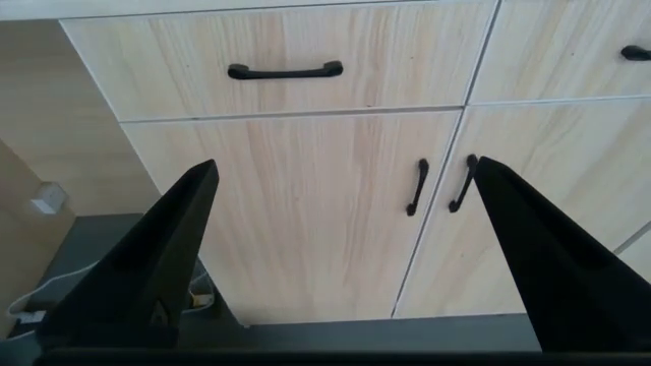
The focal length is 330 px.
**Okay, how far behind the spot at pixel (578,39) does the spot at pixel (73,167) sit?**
77.6 centimeters

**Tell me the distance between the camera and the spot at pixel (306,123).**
47.1 centimeters

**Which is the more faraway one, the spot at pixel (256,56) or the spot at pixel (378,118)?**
the spot at pixel (378,118)

